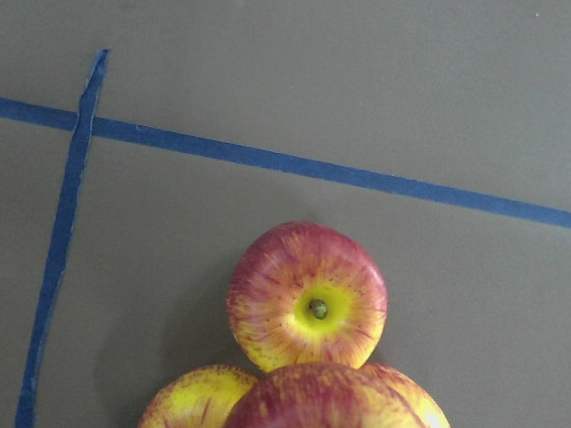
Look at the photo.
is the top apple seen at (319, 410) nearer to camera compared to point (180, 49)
Yes
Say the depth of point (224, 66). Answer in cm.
Approximately 24.2 centimetres
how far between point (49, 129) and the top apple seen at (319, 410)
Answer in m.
Approximately 0.187 metres
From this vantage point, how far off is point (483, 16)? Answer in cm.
Approximately 26.2 centimetres
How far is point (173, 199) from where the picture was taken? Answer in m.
Approximately 0.237 metres
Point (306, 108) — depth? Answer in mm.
Approximately 247 millimetres
